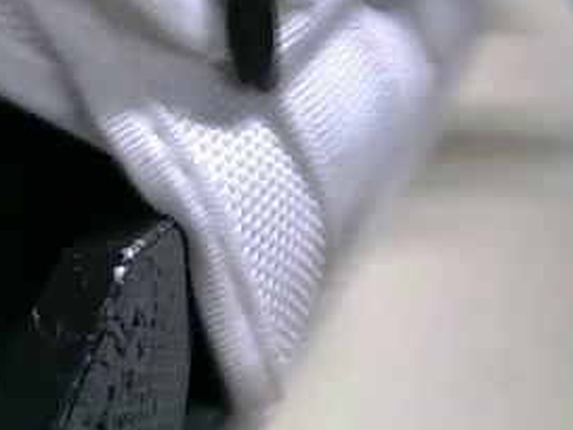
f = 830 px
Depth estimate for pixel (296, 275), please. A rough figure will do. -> I'd say 104 millimetres.
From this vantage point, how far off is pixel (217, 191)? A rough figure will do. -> I'd estimate 93 millimetres.
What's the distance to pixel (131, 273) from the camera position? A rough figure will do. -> Somewhere near 78 millimetres.
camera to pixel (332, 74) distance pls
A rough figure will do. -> I'd say 107 millimetres.
